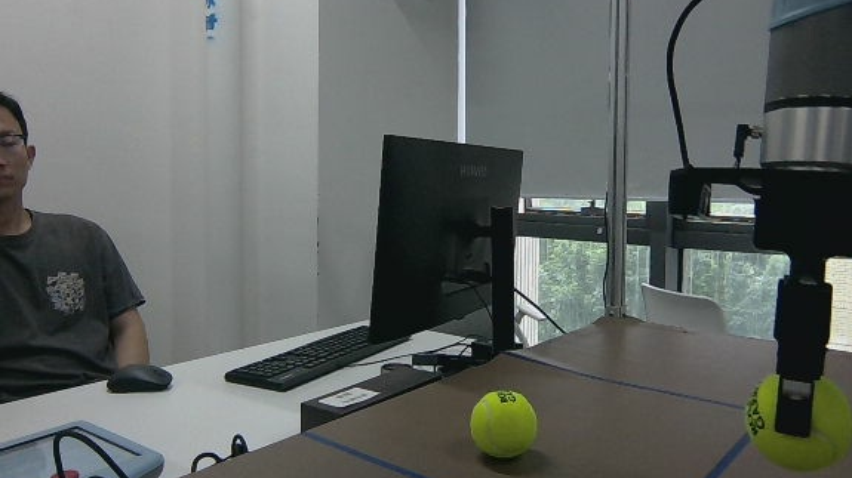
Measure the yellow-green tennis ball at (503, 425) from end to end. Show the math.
True size ≈ 6.4 cm
Opposite edges: (503, 391), (503, 458)
Size in the image = 458 − 391 = 67 px
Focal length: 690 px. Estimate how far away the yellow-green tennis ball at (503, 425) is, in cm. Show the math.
Depth = focal length × true size ÷ size in the image = 690 × 6.4 ÷ 67 = 65.9 cm
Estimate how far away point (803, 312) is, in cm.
43.6
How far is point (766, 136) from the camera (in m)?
0.466
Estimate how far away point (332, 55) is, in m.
2.456
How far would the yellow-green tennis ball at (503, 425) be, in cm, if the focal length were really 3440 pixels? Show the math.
Depth = focal length × true size ÷ size in the image = 3440 × 6.4 ÷ 67 = 328.6 cm
